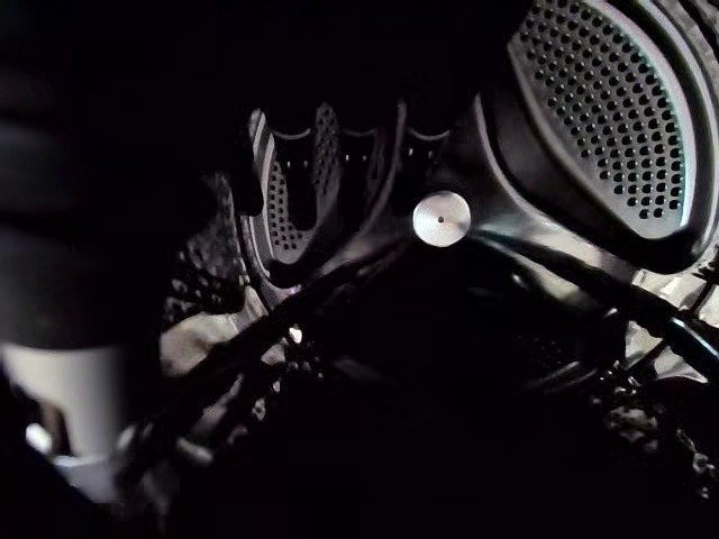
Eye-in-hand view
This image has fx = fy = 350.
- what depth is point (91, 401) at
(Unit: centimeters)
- Its depth is about 6.5 cm.
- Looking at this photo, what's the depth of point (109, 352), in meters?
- Depth: 0.063 m.
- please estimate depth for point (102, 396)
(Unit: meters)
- Approximately 0.066 m.
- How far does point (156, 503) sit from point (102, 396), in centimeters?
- Around 3.3 cm.
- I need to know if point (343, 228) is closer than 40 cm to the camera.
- yes
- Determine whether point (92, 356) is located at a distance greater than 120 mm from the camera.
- no
